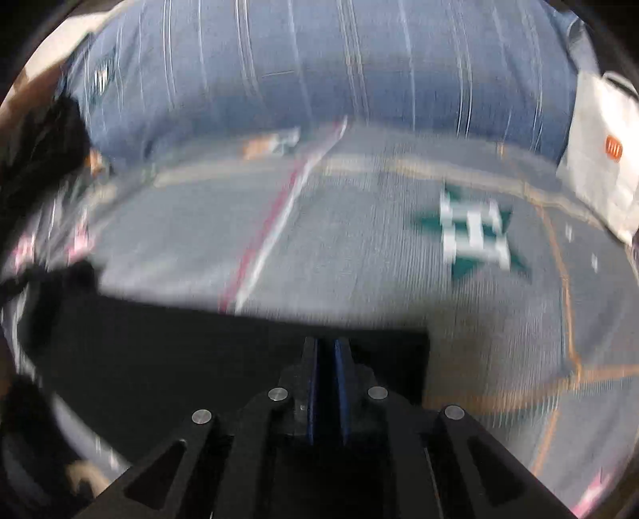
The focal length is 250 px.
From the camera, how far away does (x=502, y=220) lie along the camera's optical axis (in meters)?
0.16

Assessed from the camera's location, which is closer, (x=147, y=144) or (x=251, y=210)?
(x=251, y=210)

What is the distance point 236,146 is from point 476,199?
30.5 cm

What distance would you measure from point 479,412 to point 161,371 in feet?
0.62

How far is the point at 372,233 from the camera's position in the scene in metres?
0.17

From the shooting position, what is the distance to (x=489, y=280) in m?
0.14

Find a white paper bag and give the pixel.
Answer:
(603, 160)

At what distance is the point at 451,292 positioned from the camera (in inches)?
5.37

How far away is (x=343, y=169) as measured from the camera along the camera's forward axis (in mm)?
212

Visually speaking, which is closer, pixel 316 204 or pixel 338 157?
pixel 316 204

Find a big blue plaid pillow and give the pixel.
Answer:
(320,60)

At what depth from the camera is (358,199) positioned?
18.6 centimetres

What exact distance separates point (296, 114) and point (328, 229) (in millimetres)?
265

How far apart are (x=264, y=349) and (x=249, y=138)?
1.041 ft

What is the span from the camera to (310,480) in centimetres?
8.8

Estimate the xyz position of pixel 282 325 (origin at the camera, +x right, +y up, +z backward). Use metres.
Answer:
(-0.022, -0.026, -0.137)

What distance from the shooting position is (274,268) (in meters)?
0.16

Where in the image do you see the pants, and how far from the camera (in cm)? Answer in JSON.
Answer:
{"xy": [160, 351], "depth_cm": 13.2}

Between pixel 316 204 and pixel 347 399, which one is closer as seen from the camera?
pixel 347 399

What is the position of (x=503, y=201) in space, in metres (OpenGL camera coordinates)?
(0.169, 0.073, -0.174)
